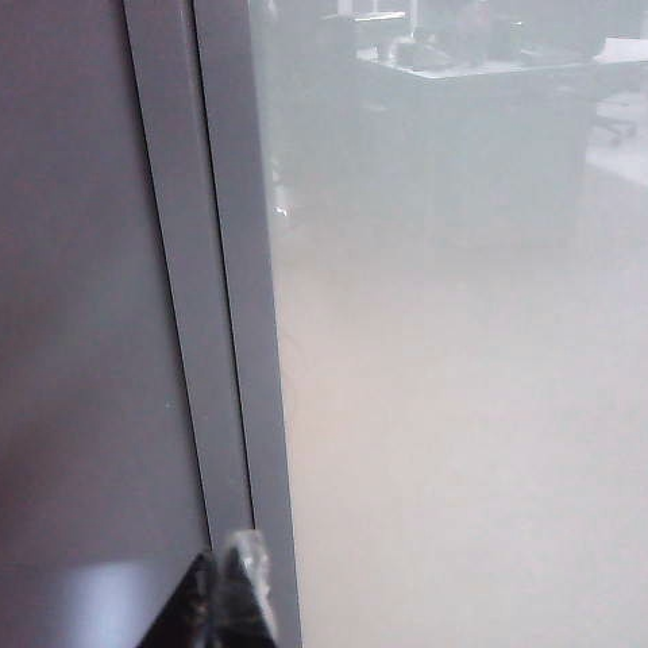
How far are you from the grey metal post at 220,311? Measure from the fingertips. Measure in centimeters. Reply in plain English.
The Euclidean distance from the gripper fingertips to the grey metal post at 220,311 is 24.1 centimeters.
